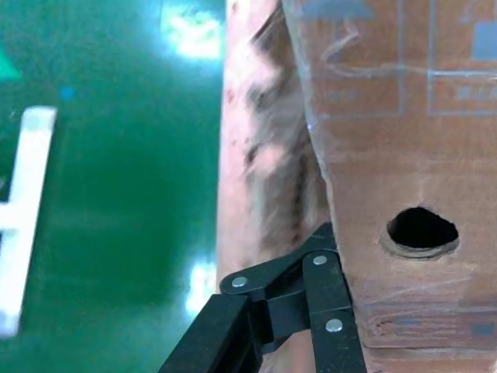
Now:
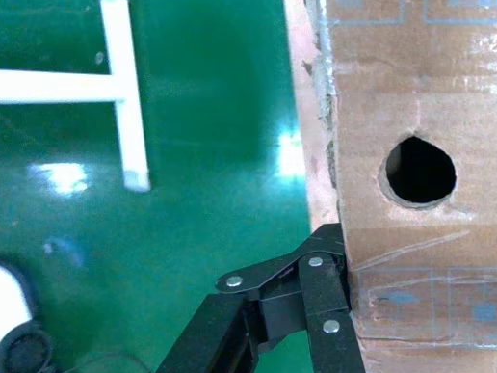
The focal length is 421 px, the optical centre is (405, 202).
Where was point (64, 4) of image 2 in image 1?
out of view
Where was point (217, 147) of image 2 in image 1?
[117, 289]
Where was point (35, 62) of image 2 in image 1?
out of view
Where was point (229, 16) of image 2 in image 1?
[159, 161]
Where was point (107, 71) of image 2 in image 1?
[5, 199]
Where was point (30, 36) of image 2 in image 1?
out of view
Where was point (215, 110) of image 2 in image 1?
[123, 249]
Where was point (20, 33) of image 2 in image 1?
out of view
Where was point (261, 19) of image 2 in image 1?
[192, 167]
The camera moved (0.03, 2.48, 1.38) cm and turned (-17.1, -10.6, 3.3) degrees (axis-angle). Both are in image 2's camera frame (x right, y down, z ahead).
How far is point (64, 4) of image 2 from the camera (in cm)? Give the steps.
Same point in image 1: out of view, so can't triangulate
Depth ~ 38.6 cm
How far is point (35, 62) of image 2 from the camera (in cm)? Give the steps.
Same point in image 1: out of view, so can't triangulate
Depth ~ 40.6 cm
